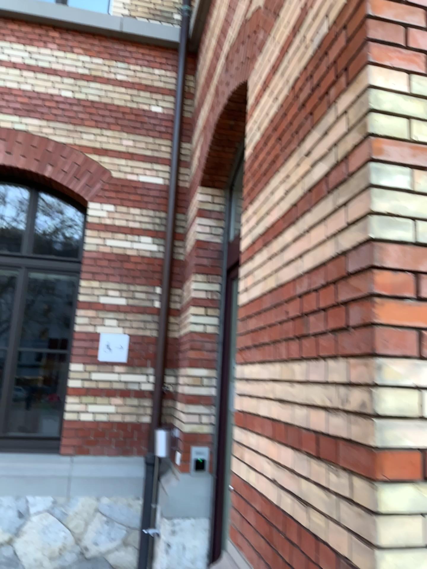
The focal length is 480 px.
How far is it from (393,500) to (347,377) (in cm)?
30

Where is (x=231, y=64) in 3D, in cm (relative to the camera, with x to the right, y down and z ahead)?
(12, -143, 317)

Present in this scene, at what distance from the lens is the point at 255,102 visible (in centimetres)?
241

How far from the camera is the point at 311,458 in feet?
4.61

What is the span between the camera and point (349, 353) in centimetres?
124

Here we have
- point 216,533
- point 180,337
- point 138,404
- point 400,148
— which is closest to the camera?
point 400,148

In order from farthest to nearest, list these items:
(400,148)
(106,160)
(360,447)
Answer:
(106,160), (400,148), (360,447)

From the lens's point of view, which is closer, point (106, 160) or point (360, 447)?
point (360, 447)

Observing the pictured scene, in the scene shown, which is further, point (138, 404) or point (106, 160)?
point (106, 160)

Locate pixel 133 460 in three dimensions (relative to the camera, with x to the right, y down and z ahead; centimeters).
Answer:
(-70, 160, 419)

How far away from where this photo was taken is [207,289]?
12.8ft

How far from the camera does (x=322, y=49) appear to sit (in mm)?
1593

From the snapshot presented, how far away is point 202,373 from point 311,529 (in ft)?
7.92

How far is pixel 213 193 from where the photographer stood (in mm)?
4109

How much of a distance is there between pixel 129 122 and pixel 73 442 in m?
3.14

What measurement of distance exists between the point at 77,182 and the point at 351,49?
370 cm

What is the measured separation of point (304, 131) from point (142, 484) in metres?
3.40

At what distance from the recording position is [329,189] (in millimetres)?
1463

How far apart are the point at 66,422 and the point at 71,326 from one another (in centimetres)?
88

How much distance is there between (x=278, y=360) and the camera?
173 centimetres

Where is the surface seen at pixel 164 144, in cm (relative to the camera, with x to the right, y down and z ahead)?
(-50, -139, 491)

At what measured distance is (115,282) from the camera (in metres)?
4.53

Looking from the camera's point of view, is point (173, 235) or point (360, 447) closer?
point (360, 447)
